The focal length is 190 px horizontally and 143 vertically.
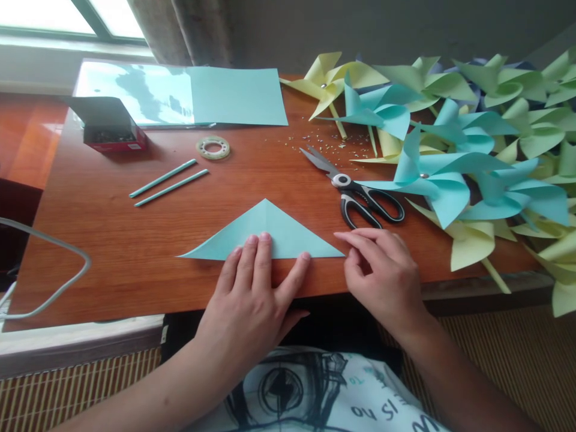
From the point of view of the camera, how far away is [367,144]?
0.316 meters

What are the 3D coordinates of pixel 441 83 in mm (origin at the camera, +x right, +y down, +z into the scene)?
(264, -303, 324)

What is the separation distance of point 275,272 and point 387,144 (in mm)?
309

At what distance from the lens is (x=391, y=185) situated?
28.4cm

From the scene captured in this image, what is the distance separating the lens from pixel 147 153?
25.0cm

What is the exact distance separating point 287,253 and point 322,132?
0.259 m

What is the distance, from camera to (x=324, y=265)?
0.248 m

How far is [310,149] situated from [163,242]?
0.856ft

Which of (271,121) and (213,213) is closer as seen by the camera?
(213,213)

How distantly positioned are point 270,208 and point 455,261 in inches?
10.63

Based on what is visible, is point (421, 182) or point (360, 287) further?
point (421, 182)

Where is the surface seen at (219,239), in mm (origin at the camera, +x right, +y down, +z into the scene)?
(-81, 36, 221)

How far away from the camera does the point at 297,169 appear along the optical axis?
280 mm

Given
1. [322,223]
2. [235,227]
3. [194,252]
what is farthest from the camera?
[322,223]

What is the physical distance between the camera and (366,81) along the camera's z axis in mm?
304

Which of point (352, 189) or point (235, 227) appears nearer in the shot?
point (235, 227)

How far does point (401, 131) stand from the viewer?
0.944ft

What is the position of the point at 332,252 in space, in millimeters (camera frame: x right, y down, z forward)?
(57, 63, 249)

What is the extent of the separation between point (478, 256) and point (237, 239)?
1.038 ft

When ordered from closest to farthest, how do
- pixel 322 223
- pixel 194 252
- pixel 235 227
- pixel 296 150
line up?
pixel 194 252, pixel 235 227, pixel 322 223, pixel 296 150

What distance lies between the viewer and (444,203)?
260mm

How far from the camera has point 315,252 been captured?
0.247m

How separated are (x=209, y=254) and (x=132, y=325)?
1.220 ft
